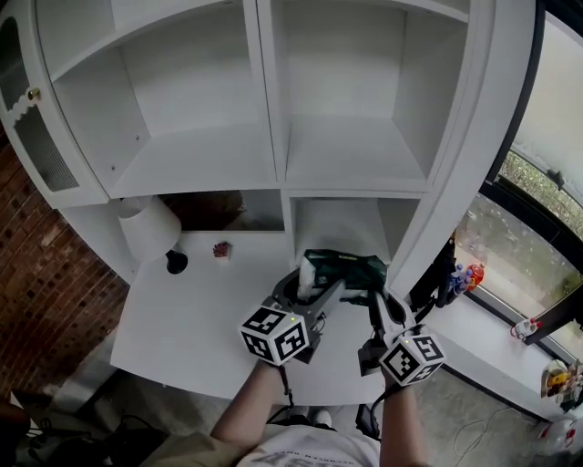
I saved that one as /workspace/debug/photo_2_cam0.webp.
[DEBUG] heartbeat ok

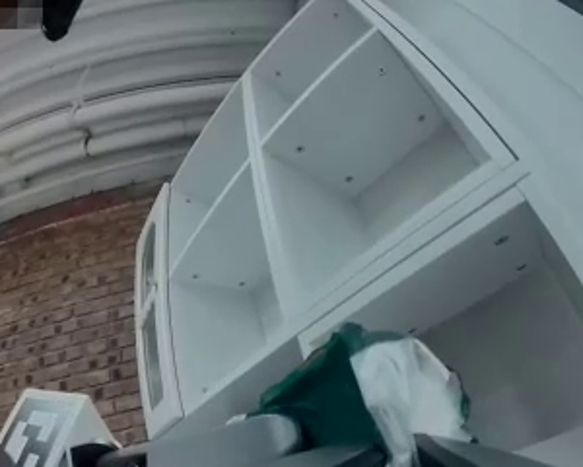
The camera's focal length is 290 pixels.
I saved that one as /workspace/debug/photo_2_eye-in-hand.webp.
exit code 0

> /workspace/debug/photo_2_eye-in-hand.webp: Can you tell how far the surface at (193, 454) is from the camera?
Approximately 4.7 inches
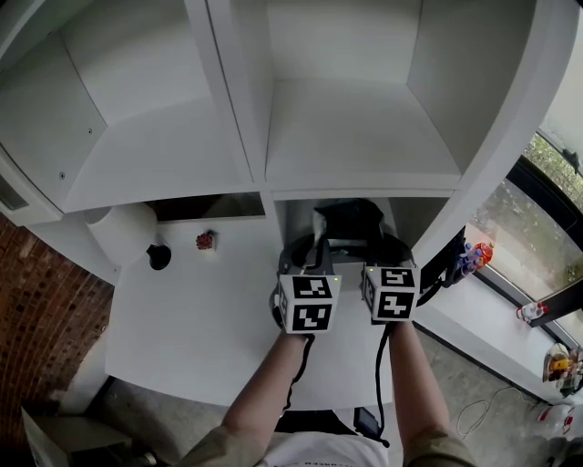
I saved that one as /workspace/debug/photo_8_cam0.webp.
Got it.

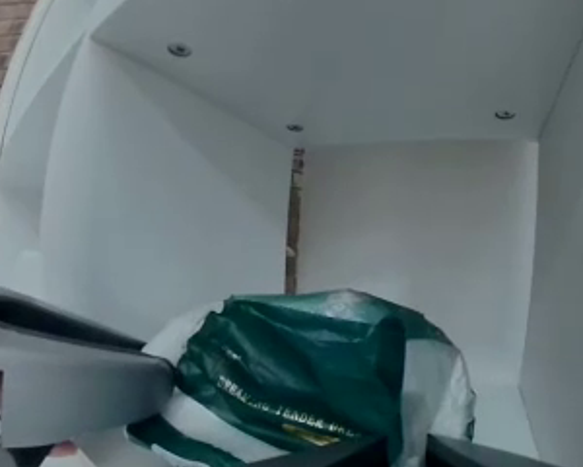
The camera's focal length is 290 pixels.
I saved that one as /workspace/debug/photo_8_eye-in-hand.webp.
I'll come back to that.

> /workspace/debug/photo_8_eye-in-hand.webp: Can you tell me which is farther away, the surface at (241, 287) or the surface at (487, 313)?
The surface at (241, 287)
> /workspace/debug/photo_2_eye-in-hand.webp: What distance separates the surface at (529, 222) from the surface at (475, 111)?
Approximately 4.4 inches
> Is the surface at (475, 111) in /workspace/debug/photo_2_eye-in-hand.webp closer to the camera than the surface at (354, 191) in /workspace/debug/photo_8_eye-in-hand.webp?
Yes
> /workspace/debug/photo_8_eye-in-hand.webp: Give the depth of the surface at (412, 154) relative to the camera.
Approximately 10.5 inches
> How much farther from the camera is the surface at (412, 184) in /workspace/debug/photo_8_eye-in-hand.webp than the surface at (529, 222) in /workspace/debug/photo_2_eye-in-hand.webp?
2.6 inches
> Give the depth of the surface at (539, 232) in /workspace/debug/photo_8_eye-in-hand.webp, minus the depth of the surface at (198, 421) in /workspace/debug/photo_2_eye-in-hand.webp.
-15.9 inches
